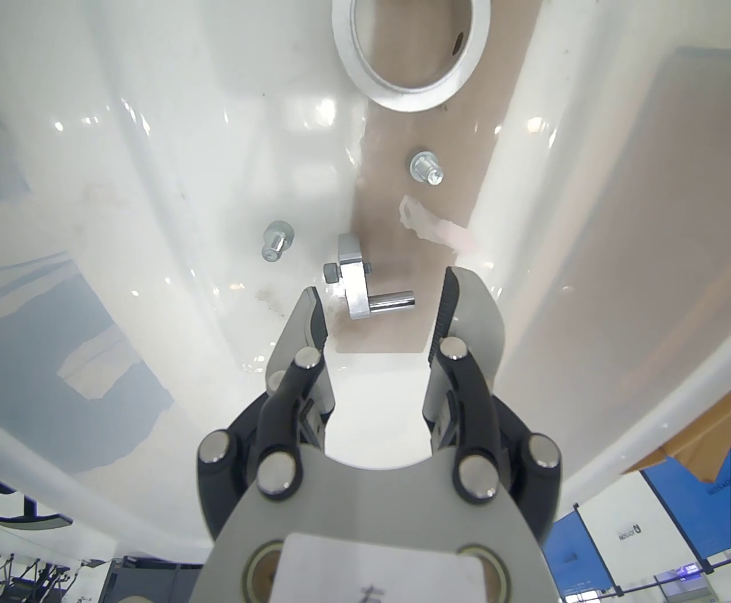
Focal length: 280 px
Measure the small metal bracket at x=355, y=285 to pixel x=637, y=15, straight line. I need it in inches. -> It's about 6 inches.
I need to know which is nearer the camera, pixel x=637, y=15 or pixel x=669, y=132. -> Should be pixel x=637, y=15.
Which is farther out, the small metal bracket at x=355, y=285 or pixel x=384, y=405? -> Pixel x=384, y=405, by depth.
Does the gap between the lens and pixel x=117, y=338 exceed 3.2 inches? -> yep
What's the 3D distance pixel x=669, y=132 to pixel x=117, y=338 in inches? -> Approximately 13 inches.
